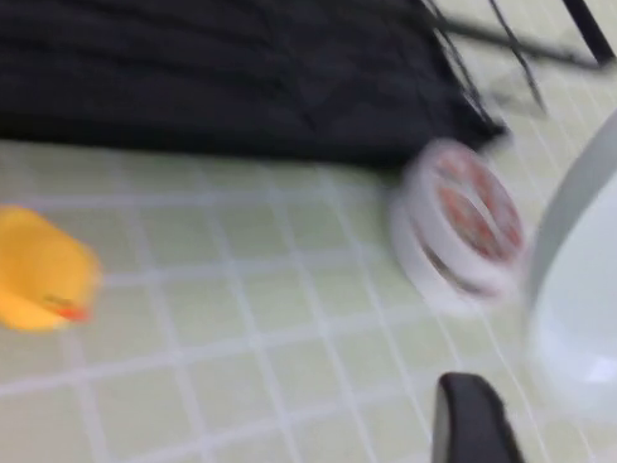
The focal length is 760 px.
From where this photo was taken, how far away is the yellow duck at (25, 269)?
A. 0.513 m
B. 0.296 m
B
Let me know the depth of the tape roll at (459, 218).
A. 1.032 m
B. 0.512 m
B
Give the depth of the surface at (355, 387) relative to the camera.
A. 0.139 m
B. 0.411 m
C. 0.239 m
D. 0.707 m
B
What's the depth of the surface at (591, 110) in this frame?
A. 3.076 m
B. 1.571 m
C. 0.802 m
C
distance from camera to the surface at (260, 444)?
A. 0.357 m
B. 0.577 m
A
